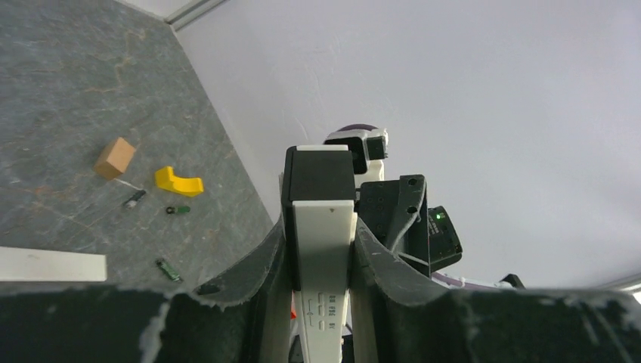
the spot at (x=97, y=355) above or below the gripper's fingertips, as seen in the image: below
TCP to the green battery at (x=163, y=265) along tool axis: 4.3 inches
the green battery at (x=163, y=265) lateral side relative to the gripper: left
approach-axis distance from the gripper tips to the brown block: 7.9 inches
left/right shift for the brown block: left: 10.0 inches
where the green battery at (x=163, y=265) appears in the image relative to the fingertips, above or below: below
